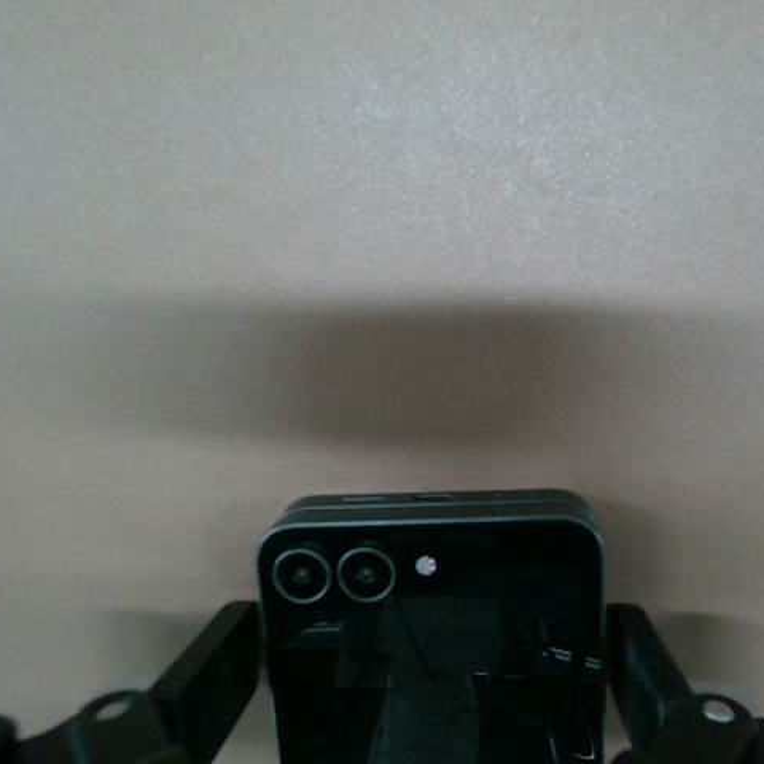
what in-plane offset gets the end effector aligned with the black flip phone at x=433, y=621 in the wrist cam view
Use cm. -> right by 0.2 centimeters; up by 1.6 centimeters
